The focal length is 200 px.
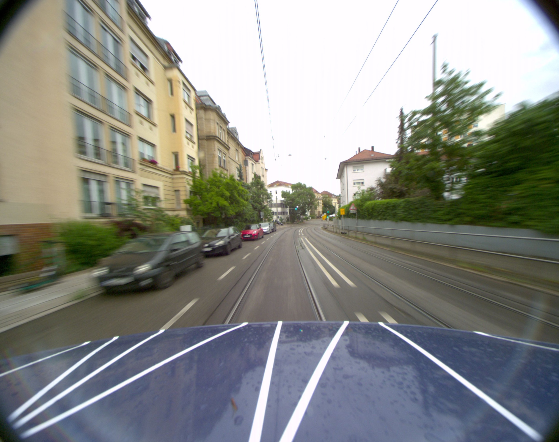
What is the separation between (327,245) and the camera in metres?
12.8

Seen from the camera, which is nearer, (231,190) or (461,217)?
(461,217)

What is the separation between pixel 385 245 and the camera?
11005 millimetres

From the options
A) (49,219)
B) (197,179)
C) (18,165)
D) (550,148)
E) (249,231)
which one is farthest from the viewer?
(197,179)

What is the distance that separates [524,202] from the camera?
21.0ft

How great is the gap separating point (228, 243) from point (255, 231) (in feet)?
24.9

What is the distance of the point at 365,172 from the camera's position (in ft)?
132

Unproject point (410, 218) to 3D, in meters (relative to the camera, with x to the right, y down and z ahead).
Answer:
(8.18, -0.26, 12.37)

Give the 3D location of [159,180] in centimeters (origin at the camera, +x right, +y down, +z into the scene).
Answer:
(-1020, -354, 1646)

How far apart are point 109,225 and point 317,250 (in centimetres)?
1029

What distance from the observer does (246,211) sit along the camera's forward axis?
2823cm

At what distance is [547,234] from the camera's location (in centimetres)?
573

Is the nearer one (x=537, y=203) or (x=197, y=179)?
(x=537, y=203)

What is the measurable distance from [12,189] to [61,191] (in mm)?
1323

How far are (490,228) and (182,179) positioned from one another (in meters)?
20.8

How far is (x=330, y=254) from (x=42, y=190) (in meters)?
13.3

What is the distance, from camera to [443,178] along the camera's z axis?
389 inches

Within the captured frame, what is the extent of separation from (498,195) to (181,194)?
67.8 ft

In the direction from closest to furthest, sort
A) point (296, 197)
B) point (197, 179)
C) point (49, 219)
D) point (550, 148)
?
point (550, 148) → point (49, 219) → point (197, 179) → point (296, 197)

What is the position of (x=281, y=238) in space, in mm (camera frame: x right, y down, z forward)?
(117, 1426, 18839)

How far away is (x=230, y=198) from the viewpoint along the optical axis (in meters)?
20.0

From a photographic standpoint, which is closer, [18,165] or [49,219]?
[18,165]

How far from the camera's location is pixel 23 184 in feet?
26.5
